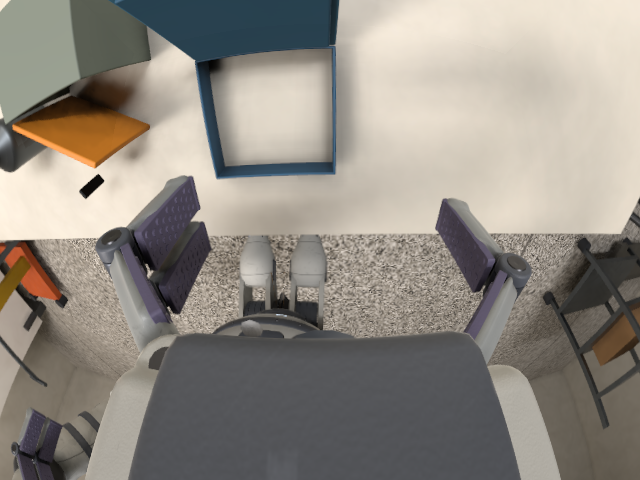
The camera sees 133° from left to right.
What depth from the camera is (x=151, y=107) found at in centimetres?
26.7

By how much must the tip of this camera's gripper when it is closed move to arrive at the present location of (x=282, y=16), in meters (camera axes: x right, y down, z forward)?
(-0.027, -0.143, 0.015)

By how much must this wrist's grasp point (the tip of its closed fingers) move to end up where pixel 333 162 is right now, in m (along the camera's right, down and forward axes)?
(0.014, -0.071, 0.159)

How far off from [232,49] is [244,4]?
0.250 ft

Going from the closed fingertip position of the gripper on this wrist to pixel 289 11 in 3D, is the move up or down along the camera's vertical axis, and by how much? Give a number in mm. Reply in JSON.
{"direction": "up", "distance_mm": 142}

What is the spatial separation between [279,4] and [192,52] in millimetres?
103

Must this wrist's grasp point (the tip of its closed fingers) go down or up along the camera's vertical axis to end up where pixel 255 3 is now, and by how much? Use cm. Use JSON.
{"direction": "up", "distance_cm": 13.7}

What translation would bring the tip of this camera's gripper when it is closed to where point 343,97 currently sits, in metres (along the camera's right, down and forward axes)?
(0.025, -0.141, 0.138)

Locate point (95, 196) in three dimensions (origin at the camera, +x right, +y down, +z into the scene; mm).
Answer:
(-371, -72, 345)

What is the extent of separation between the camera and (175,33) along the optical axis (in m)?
0.14

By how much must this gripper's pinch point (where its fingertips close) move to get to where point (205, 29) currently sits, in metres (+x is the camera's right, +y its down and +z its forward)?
(-0.086, -0.143, 0.018)

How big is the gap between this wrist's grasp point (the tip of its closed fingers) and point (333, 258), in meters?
1.40

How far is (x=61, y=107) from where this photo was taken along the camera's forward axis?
8.28 inches

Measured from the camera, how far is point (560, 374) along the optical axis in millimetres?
3464

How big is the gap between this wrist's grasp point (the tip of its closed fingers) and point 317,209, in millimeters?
235

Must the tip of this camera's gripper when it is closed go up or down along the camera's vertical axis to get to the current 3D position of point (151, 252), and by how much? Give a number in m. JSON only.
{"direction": "down", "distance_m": 0.018}

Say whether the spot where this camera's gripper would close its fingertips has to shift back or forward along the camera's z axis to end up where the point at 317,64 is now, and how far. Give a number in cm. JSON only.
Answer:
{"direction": "forward", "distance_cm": 11.5}

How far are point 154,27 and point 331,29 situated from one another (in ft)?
0.45

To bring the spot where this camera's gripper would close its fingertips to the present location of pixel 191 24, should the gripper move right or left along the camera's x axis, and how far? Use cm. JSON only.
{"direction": "left", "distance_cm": 9.2}

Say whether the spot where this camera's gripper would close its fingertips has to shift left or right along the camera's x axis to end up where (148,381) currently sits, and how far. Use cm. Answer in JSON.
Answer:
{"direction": "left", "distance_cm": 3.1}
